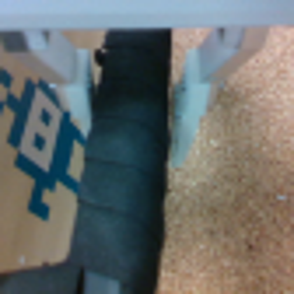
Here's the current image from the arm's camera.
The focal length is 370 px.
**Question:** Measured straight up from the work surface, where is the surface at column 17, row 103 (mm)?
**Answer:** 137

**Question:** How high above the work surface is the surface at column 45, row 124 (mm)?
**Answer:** 115

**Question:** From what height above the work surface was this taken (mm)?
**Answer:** 250

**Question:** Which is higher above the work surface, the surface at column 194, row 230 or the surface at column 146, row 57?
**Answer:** surface at column 146, row 57

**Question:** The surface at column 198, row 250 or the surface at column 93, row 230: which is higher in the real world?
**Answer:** surface at column 93, row 230

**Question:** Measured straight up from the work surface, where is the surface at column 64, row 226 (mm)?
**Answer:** 79

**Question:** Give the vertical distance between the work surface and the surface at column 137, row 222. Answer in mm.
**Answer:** 150

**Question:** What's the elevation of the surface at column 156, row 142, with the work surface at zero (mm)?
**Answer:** 147

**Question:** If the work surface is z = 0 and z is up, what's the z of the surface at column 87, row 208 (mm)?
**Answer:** 155

